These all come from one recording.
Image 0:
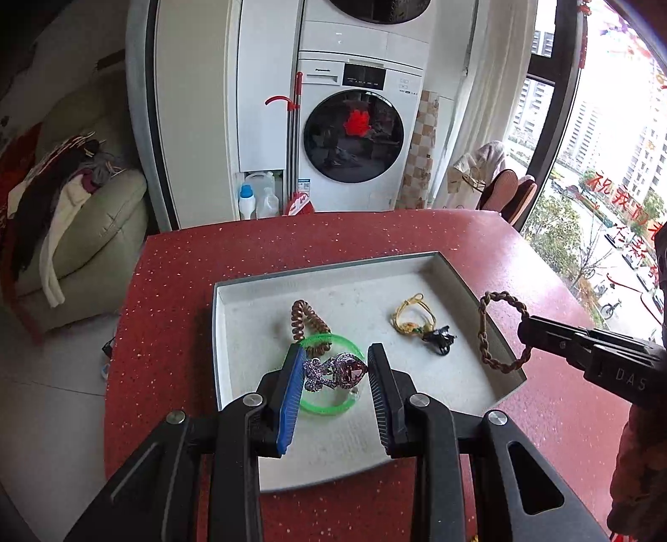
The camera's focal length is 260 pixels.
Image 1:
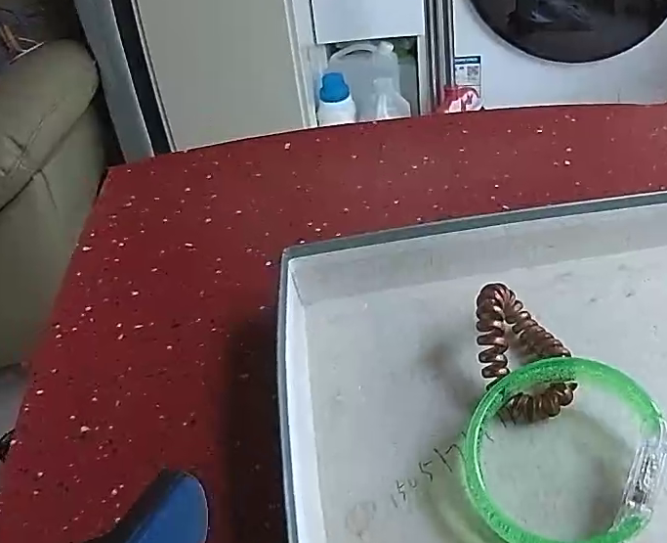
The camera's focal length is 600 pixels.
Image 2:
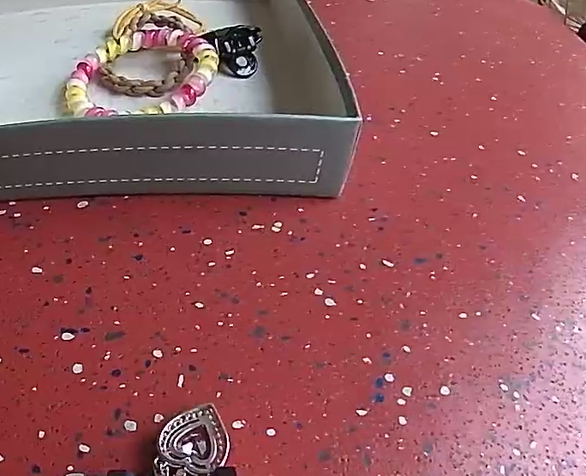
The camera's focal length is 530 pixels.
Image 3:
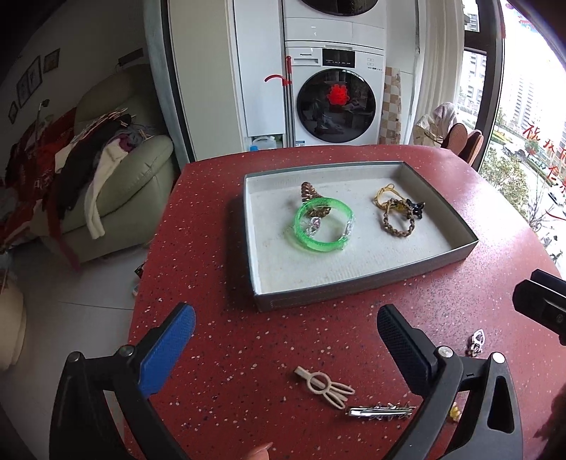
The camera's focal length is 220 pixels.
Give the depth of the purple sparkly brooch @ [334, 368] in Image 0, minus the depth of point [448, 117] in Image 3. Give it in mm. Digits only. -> -616
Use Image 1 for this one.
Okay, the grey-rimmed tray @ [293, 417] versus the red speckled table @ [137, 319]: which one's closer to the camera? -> grey-rimmed tray
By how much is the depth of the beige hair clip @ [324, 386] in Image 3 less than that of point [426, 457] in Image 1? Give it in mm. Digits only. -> 67
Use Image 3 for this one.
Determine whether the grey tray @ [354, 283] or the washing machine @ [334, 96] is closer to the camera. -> grey tray
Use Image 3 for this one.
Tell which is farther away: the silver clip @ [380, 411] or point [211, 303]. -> point [211, 303]
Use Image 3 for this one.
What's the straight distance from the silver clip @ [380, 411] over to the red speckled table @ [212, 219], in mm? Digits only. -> 314
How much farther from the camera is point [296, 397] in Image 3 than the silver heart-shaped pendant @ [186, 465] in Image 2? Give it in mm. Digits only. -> 31
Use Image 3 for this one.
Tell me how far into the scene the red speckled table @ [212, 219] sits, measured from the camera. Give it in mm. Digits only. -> 311
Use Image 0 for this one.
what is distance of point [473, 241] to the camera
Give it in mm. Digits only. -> 436
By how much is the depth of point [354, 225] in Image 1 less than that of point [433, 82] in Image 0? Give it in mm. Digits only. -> 750
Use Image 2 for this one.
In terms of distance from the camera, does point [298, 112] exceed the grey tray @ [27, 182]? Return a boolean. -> True
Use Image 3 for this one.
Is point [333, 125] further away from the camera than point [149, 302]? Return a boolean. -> True
